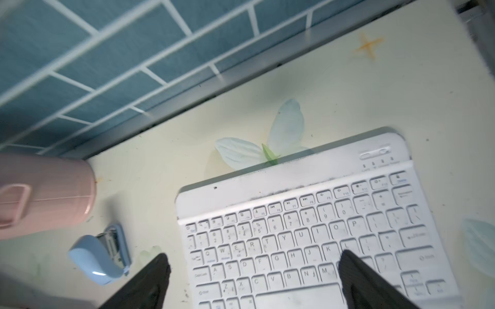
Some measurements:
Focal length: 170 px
Quick one: fingertip distance to the blue stapler, in centimetres? Digits only. -> 20.3
